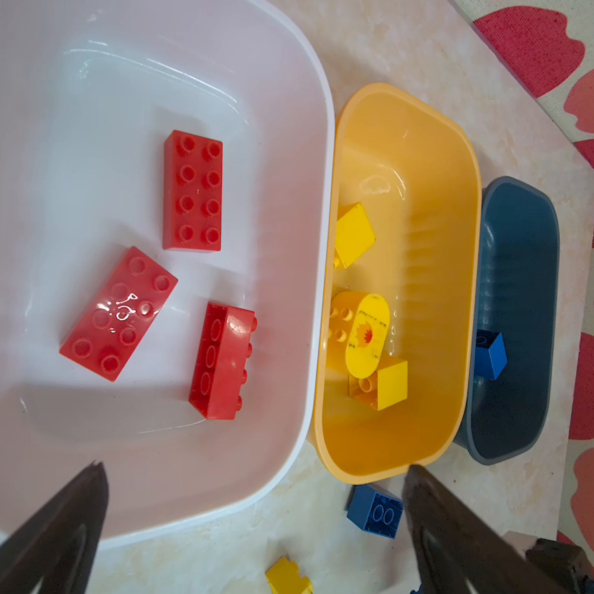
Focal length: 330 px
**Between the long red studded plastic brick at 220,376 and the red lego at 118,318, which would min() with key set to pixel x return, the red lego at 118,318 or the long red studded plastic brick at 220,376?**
the red lego

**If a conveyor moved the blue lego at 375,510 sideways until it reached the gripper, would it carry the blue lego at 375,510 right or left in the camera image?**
left

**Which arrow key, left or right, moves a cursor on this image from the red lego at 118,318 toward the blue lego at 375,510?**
right

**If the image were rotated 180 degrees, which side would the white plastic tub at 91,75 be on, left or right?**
right

